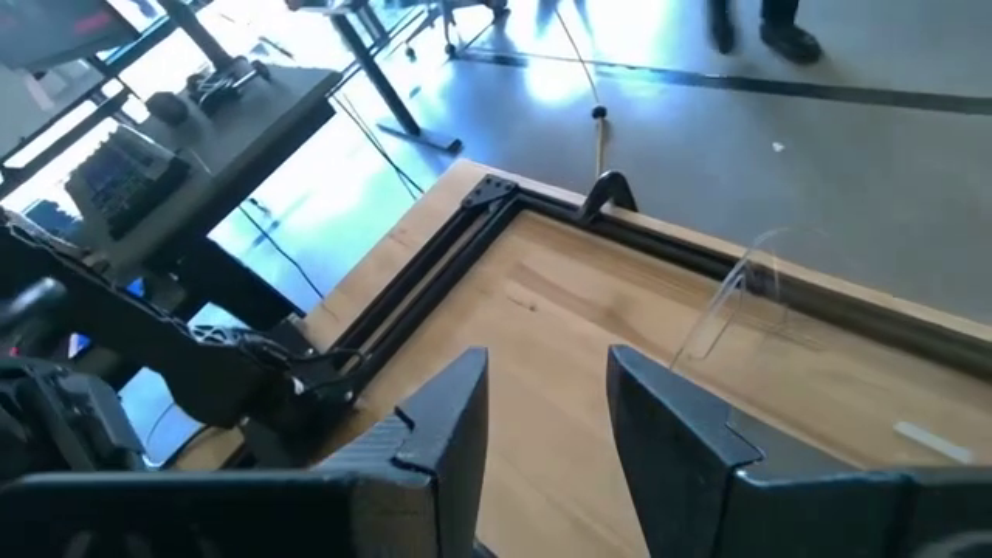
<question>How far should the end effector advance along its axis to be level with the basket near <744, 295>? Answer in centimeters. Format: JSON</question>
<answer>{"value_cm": 32.9}</answer>
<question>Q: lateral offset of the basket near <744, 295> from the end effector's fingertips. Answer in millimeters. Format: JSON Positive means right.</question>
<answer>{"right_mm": 208}</answer>
